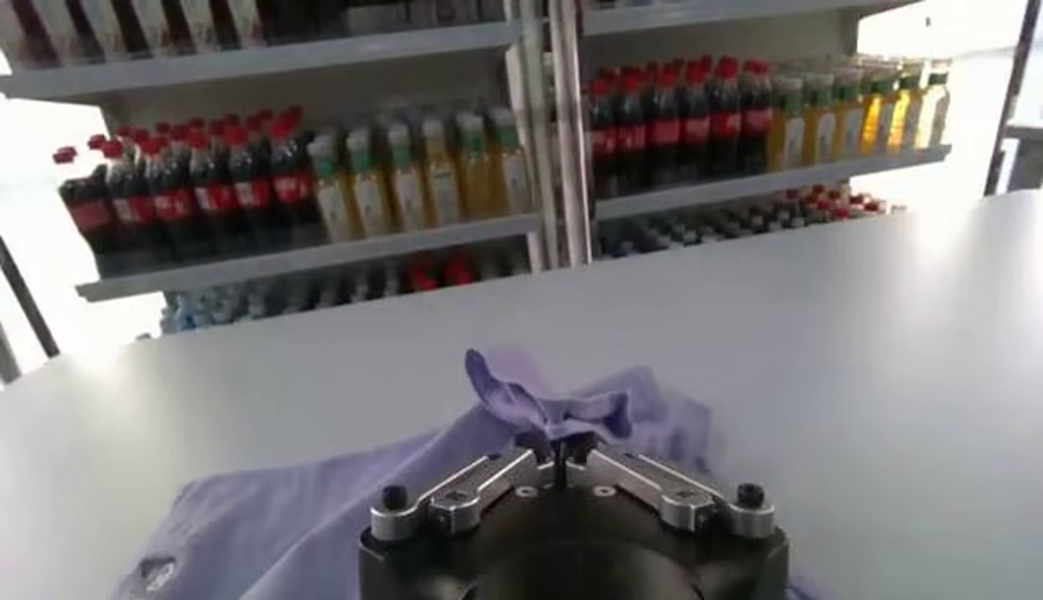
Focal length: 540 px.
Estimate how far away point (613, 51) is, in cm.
134.3
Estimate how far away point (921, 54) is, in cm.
133.0
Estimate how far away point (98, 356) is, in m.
0.516
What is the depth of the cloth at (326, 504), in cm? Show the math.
True span ≈ 32.2 cm
Edge pixels: (127, 575), (659, 387)
Span in the image = √((659 - 127)² + (575 - 387)²) = 564 px
Distance = focal length × true span / span in the image = 540 × 32.2 / 564 = 30.8 cm
